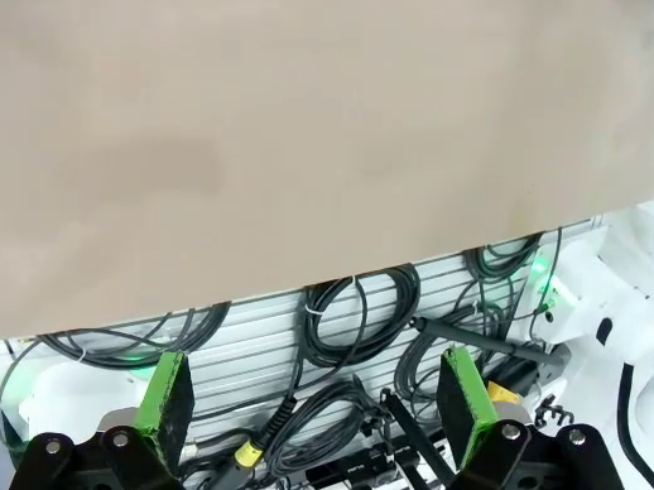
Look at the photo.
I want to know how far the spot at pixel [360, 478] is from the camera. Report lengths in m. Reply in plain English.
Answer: The estimated depth of the spot at pixel [360, 478] from the camera is 0.778 metres.
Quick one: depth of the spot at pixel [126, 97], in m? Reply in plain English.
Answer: Relative to the camera, the spot at pixel [126, 97] sits at a depth of 0.230 metres.
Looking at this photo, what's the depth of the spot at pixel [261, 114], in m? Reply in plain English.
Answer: The z-distance from the camera to the spot at pixel [261, 114] is 0.270 metres.
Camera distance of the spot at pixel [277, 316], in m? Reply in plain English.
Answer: The camera is separated from the spot at pixel [277, 316] by 0.556 metres.
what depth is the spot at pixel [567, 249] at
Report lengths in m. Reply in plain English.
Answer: The spot at pixel [567, 249] appears at a camera distance of 0.752 metres.
